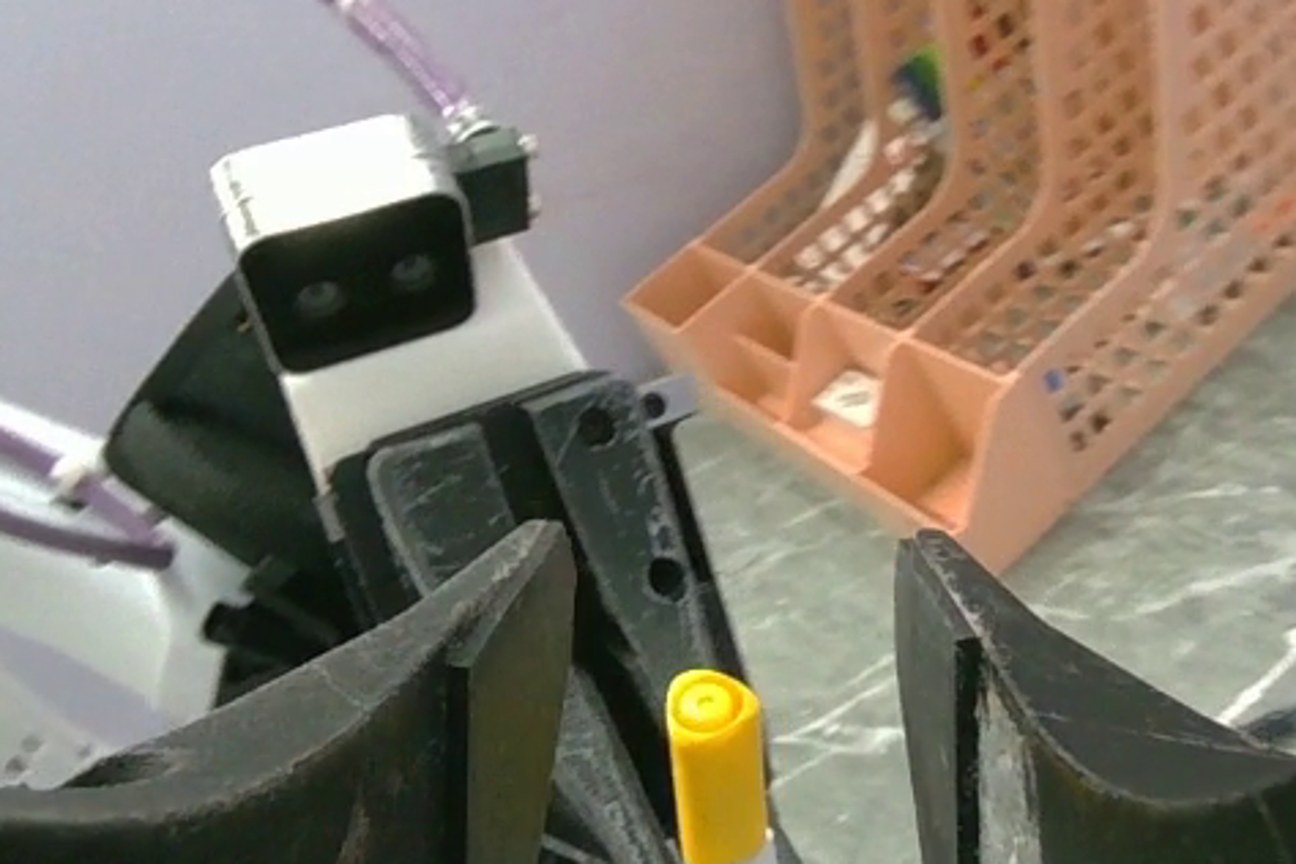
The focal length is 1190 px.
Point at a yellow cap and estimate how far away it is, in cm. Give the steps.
Position in the image: (706, 706)
Endpoints: (673, 774), (760, 769)
Span in pixels = √((760 - 673)² + (774 - 769)²) = 87 px
Physical span ≈ 1.2 cm
Distance = focal length · physical span / span in pixels = 1190 · 1.2 / 87 = 16.4 cm
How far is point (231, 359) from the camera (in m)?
0.287
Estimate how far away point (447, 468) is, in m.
0.222
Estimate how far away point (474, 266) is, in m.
0.236
